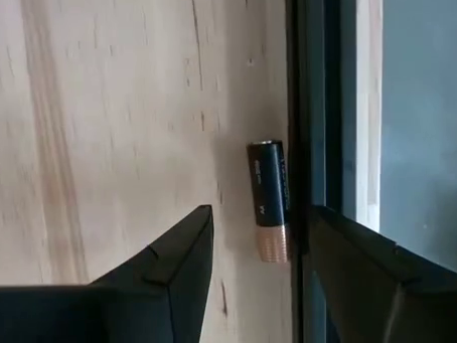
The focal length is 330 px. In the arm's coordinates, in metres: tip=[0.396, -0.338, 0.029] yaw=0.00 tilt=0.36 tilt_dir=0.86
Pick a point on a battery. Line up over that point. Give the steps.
Battery: pixel (270, 199)
Going straight down, the gripper lands at: (248, 202)
Offset right in the image: about 0.008 m
Offset up in the image: about 0.002 m
Image right, in the arm's axes = (cos(yaw), sin(yaw)) = (cos(0.00), sin(0.00)) = (1.000, 0.000)
Image up, in the arm's axes = (-sin(yaw), cos(yaw)) = (0.000, 1.000)
Move = offset right * image right + offset up * image up = 0.008 * (1.000, 0.000) + 0.002 * (0.000, 1.000) = (0.008, 0.002) m
Goal = tip + move = (0.396, -0.338) + (0.008, 0.002) = (0.404, -0.336) m
Distance to move = sqrt(0.008^2 + 0.002^2) = 0.008 m
Lined up before the move (within 0.02 m)? 0.008 < 0.02, so yes
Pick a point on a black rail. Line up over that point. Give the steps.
Black rail: pixel (299, 113)
Going straight down, the gripper lands at: (248, 202)
Offset right in the image: about 0.021 m
Offset up in the image: about 0.036 m
Image right, in the arm's axes = (cos(yaw), sin(yaw)) = (cos(0.00), sin(0.00)) = (1.000, 0.000)
Image up, in the arm's axes = (-sin(yaw), cos(yaw)) = (0.000, 1.000)
Move = offset right * image right + offset up * image up = 0.021 * (1.000, 0.000) + 0.036 * (0.000, 1.000) = (0.021, 0.036) m
Goal = tip + move = (0.396, -0.338) + (0.021, 0.036) = (0.417, -0.302) m
Distance to move = sqrt(0.021^2 + 0.036^2) = 0.042 m
Lined up before the move (within 0.02 m)? 0.042 >= 0.02, so no
